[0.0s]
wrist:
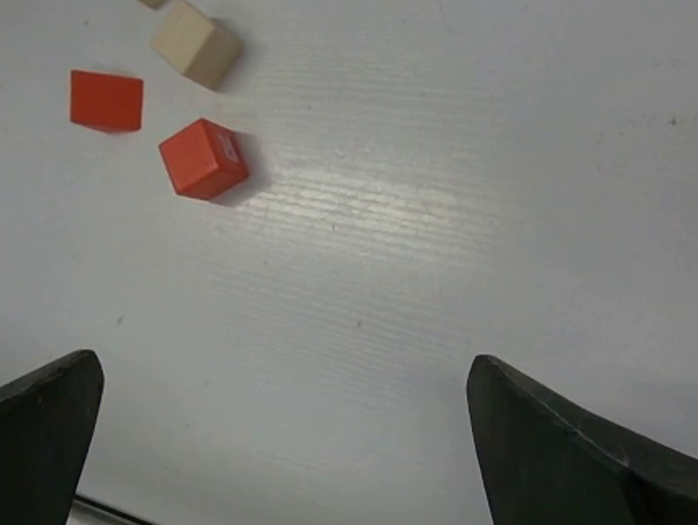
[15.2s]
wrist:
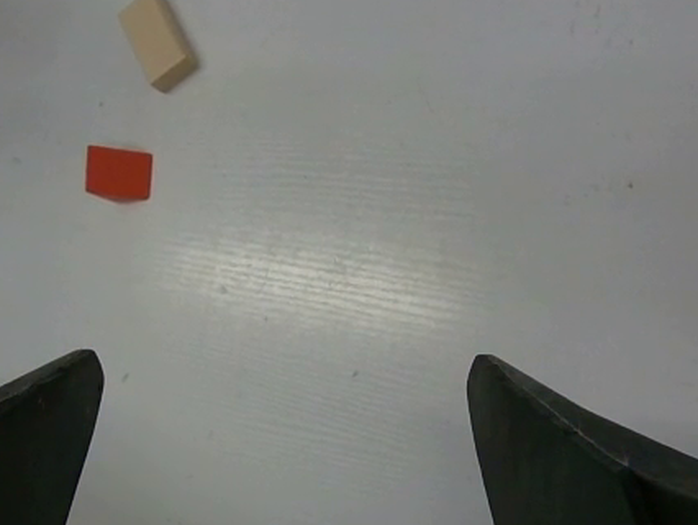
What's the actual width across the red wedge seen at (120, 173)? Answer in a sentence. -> The width across the red wedge seen at (120, 173) works out to 3.9 cm.
